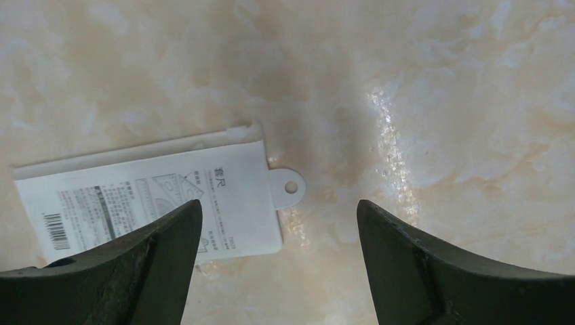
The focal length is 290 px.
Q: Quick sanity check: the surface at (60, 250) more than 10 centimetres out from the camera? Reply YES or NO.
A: YES.
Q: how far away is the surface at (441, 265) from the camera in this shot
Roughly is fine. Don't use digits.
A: Seven centimetres.
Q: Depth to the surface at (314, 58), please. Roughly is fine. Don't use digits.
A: Sixteen centimetres.
